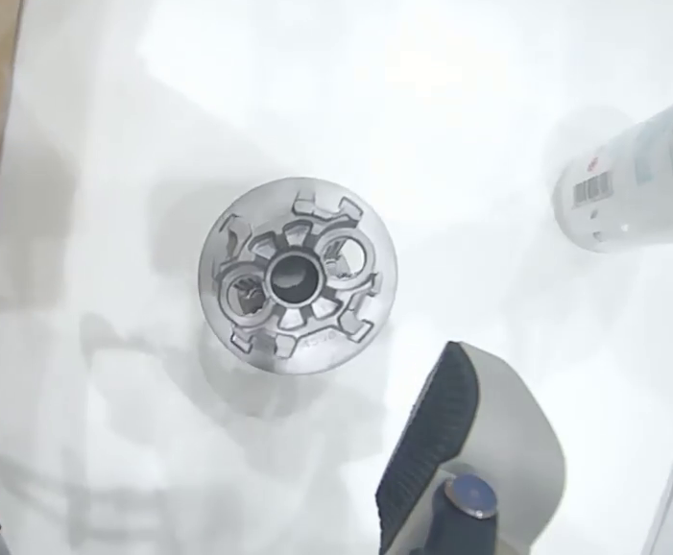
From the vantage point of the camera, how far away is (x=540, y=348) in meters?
0.21

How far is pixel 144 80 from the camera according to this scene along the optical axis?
0.640 feet

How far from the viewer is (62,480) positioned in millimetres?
184

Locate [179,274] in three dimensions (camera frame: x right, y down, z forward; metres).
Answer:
(-0.067, 0.000, 0.193)

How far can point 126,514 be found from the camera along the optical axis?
186 mm

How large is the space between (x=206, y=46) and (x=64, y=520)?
223 millimetres

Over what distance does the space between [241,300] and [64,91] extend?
0.14 meters

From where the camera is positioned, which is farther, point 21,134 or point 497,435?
point 21,134

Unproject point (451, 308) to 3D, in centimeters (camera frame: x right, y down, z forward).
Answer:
(4.5, 1.5, 20.3)

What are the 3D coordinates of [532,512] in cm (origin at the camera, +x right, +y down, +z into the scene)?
(3.3, 4.0, 8.4)

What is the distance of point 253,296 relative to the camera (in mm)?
141

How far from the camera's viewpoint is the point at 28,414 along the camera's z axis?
0.603ft

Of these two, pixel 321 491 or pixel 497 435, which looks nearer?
pixel 497 435

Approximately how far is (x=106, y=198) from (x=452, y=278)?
0.15 metres

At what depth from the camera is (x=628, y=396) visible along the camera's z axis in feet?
0.69

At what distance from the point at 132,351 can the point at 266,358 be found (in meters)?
0.08

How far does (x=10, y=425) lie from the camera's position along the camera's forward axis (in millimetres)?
183

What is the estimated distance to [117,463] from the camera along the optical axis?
0.613 ft

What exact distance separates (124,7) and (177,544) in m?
0.24

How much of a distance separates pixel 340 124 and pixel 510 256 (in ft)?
0.28

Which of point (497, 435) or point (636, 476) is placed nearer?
point (497, 435)
